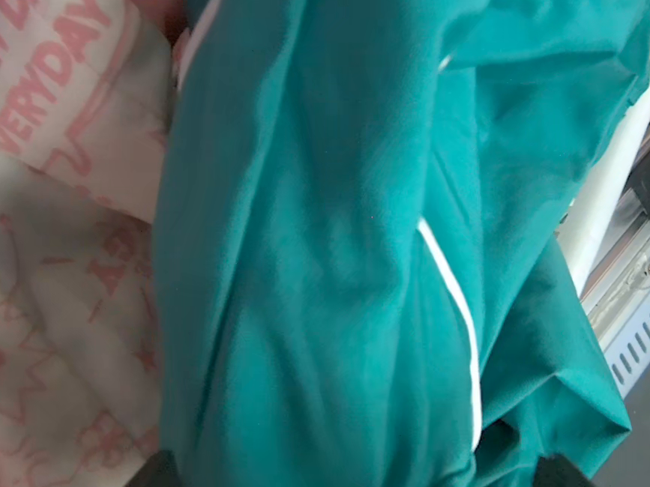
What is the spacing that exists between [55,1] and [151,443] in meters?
0.11

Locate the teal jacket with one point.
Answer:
[369,146]

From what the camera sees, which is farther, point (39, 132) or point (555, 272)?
point (555, 272)

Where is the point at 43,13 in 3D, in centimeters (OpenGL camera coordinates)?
(-6.0, 4.6, -10.7)

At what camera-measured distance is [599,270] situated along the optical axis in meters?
0.38

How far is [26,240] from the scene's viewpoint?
13.7 cm

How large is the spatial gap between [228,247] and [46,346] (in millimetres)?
77

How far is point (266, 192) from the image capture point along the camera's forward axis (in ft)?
0.28

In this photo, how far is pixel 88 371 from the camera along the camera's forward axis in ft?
0.46

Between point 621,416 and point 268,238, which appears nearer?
point 268,238

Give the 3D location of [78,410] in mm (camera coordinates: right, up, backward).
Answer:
(-62, -39, -136)

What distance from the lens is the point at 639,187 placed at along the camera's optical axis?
0.39m

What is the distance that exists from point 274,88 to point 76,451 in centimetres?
10.5

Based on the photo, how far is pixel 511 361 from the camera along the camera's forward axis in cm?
18.0

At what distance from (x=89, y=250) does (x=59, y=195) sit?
19mm

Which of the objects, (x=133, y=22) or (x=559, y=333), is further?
(x=559, y=333)

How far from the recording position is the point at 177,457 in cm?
9.7

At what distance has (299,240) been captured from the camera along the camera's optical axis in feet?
0.28
